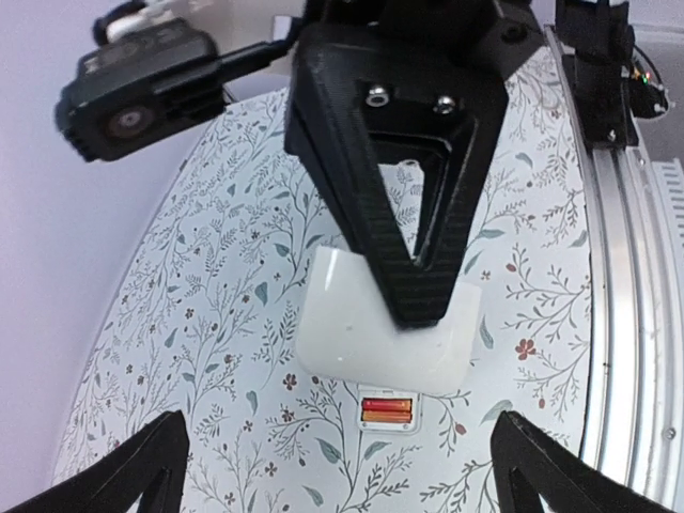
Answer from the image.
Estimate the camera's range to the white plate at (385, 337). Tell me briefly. It's 3.9 inches away.
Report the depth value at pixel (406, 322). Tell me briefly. The depth is 3.8 inches.
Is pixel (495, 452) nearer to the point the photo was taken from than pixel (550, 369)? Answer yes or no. yes
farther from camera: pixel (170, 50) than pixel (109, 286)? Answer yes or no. no
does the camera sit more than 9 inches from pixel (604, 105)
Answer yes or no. yes
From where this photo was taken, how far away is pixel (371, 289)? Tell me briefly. 3.9 inches or so.
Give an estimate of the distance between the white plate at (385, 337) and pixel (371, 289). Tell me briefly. About 0.6 inches, straight-line.
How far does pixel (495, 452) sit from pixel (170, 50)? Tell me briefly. roughly 5.9 inches
